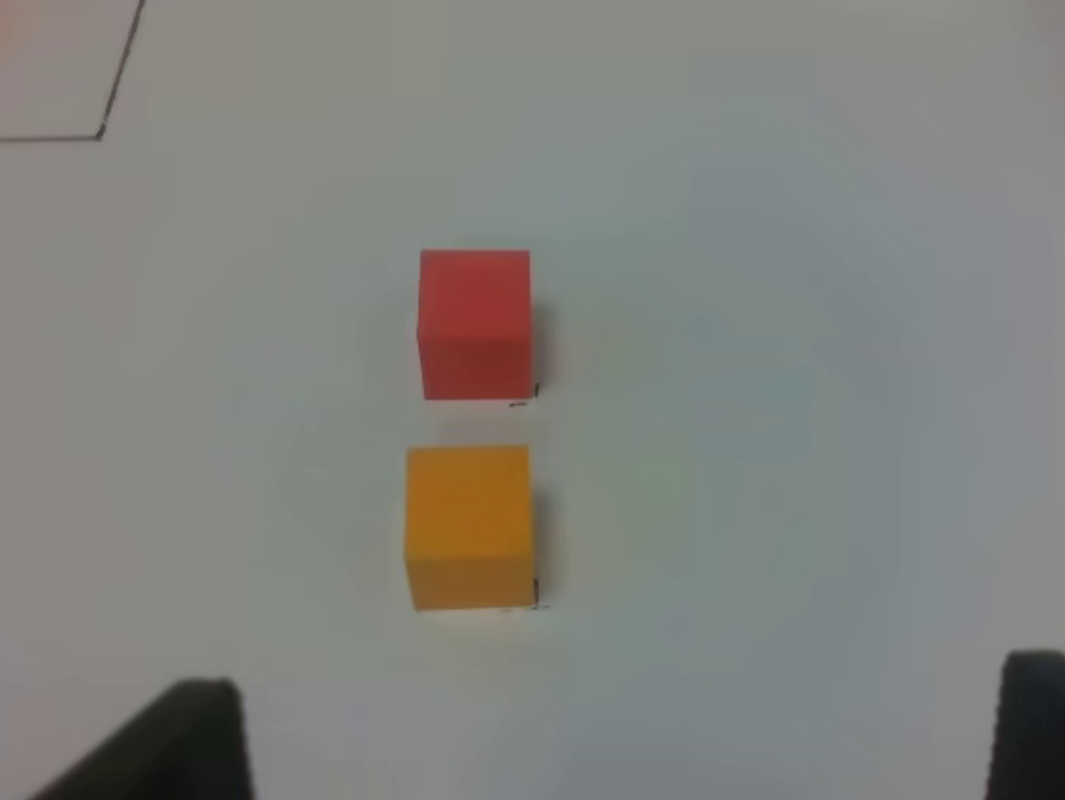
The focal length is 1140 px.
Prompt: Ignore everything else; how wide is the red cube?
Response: roughly 0.041 metres

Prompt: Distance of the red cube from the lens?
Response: roughly 0.411 metres

